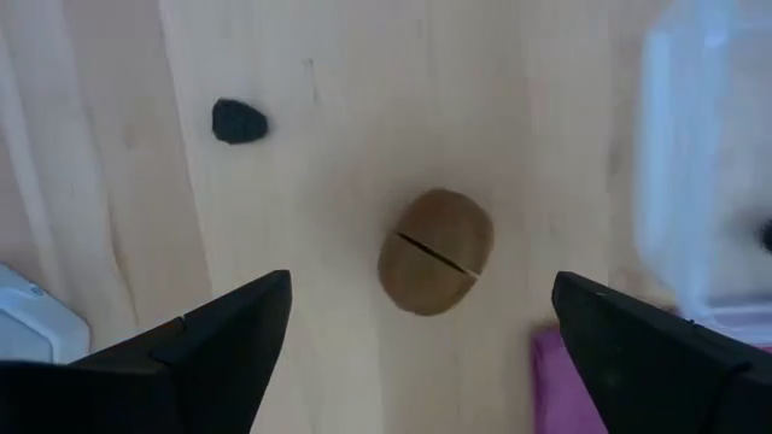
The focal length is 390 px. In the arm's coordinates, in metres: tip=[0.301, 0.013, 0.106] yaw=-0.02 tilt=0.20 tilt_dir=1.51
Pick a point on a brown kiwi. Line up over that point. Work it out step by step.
Brown kiwi: pixel (438, 245)
Spot straight below the gripper: (410, 238)
Offset right in the image ≈ 0.012 m
Offset up in the image ≈ -0.003 m
Image right, in the arm's axes = (cos(yaw), sin(yaw)) = (cos(-0.02), sin(-0.02)) = (1.000, -0.020)
Image up, in the arm's axes = (-sin(yaw), cos(yaw)) = (0.020, 1.000)
Move = offset right * image right + offset up * image up = 0.012 * (1.000, -0.020) + (-0.003) * (0.020, 1.000) = (0.012, -0.003) m
Target = tip + move = (0.301, 0.013) + (0.012, -0.003) = (0.313, 0.010) m
Distance to move = sqrt(0.012^2 + (-0.003)^2) = 0.012 m
Lined up already (within 0.02 m)? 0.012 < 0.02, so yes
